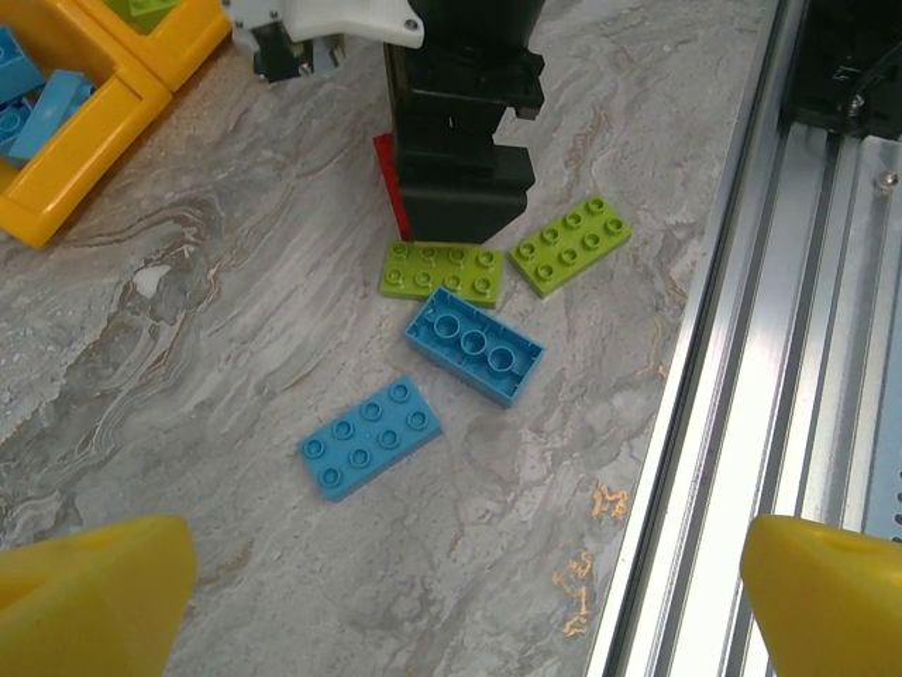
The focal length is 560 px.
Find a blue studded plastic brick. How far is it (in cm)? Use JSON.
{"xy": [392, 422], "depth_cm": 26.6}
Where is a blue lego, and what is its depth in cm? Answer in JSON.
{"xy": [66, 90], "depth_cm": 32.4}
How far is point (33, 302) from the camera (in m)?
0.317
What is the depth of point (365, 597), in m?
0.258
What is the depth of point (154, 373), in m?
0.300
